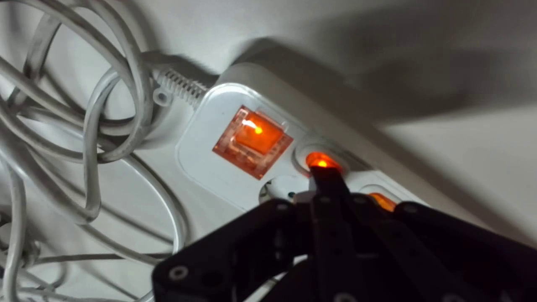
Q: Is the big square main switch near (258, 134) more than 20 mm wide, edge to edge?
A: yes
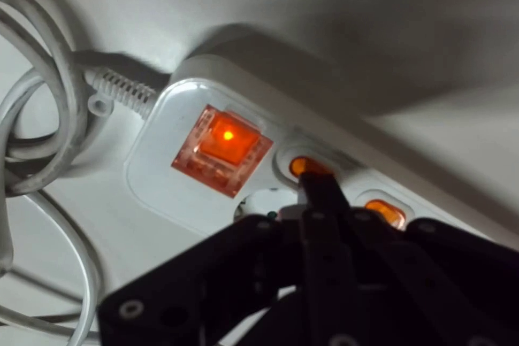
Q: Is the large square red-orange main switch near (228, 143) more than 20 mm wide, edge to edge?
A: yes
